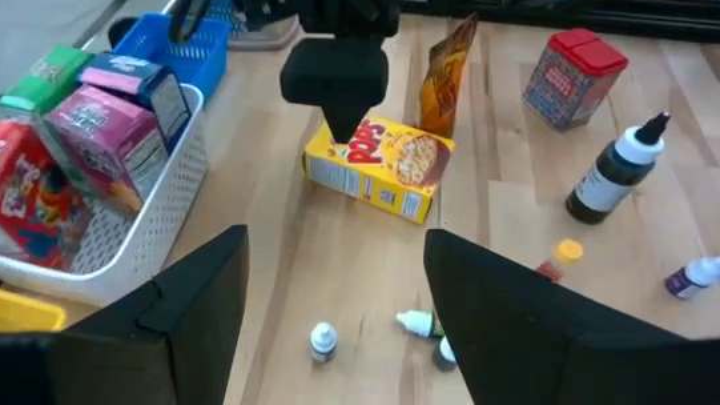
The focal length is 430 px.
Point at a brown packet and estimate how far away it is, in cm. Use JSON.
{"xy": [447, 53], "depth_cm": 38.7}
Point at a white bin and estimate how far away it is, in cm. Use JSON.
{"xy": [125, 249], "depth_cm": 29.1}
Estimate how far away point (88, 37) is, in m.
2.066
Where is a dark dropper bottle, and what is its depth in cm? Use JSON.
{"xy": [624, 163], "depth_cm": 33.0}
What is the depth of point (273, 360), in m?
0.321
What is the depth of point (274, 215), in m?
0.401
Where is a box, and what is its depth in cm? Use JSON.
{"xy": [385, 167], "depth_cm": 37.8}
